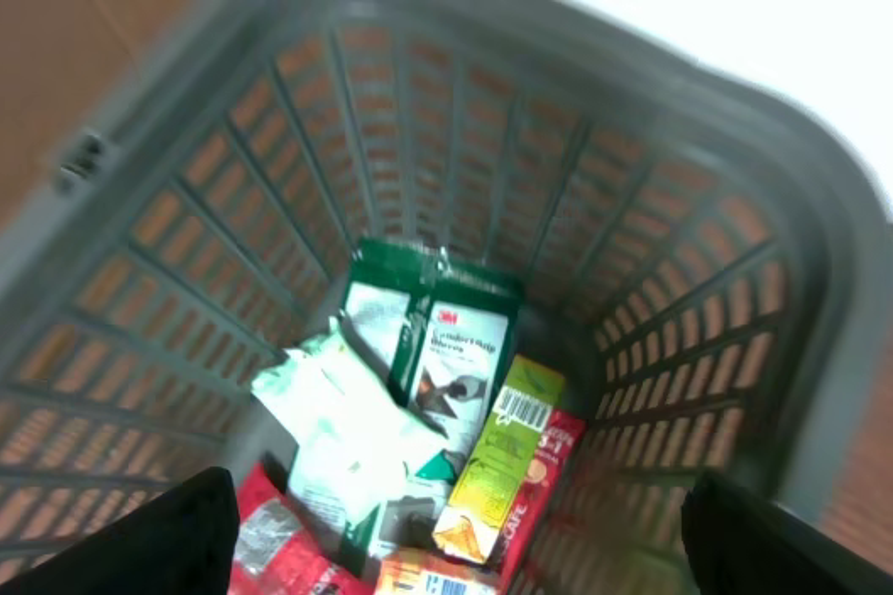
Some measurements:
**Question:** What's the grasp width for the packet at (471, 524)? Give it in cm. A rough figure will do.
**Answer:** 4 centimetres

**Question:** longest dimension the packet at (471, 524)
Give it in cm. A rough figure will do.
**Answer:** 14 centimetres

